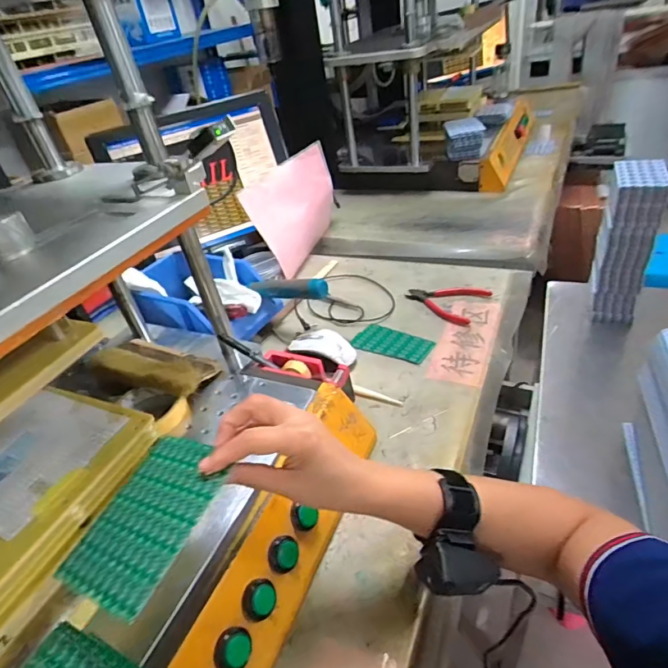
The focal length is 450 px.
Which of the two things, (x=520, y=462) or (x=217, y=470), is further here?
(x=520, y=462)

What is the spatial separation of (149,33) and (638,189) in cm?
202.8

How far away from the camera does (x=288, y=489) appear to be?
343 millimetres

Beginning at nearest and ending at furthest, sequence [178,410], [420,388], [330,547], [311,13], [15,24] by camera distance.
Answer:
[330,547] → [178,410] → [420,388] → [311,13] → [15,24]

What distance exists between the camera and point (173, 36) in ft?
6.690

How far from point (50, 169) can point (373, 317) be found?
0.514 meters

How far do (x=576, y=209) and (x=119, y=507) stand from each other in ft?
6.018

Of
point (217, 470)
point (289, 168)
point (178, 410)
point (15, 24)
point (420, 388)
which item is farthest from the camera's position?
point (15, 24)

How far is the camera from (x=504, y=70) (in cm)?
179.0

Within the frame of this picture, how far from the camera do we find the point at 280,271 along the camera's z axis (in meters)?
0.898

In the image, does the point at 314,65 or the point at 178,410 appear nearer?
the point at 178,410

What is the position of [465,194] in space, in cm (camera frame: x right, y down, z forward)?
(33.6, -35.7, 115.3)

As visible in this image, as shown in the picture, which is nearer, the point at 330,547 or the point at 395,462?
the point at 330,547

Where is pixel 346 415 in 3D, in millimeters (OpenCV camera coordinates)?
(15, 99, 544)

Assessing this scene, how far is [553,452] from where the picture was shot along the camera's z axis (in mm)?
661

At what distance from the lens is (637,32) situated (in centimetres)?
171.0

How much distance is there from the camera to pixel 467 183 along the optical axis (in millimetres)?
1146

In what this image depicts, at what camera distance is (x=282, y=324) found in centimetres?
81.8

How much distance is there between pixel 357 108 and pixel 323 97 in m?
0.951

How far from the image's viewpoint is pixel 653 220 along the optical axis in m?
0.699

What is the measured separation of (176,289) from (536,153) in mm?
1088

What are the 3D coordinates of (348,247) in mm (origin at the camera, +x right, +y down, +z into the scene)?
(36, -209, 1091)

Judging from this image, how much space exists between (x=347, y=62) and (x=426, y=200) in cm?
37.0
